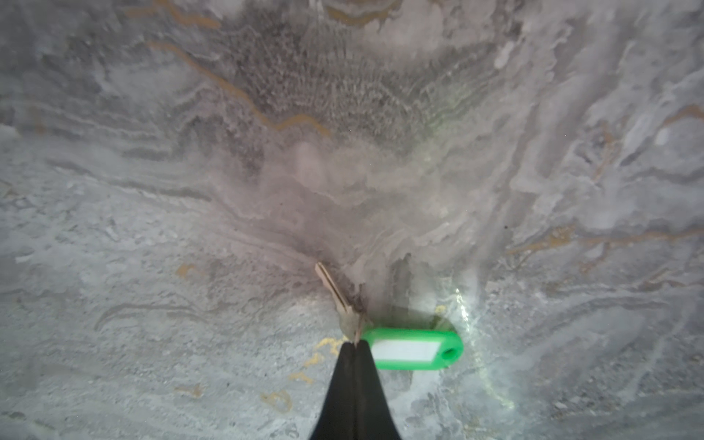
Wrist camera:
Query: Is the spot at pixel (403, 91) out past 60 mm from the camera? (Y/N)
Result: Y.
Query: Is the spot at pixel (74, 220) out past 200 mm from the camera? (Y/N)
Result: N.
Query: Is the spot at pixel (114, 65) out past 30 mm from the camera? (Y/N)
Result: Y.
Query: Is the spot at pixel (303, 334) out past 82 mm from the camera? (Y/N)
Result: Y.
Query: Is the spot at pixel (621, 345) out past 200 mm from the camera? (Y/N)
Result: N.
